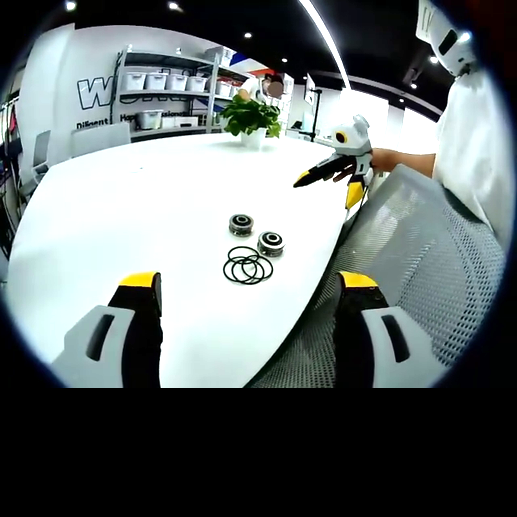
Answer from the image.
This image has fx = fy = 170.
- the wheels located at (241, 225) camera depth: 10.8 inches
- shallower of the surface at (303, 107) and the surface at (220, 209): the surface at (220, 209)
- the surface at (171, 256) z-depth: 8.3 inches
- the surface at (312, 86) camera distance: 74.6 inches
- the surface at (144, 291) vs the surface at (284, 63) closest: the surface at (144, 291)
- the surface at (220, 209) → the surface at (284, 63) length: 214.2 inches
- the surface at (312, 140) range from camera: 85.2 inches
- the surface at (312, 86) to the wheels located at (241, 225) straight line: 93.8 inches
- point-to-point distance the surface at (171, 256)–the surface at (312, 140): 91.0 inches
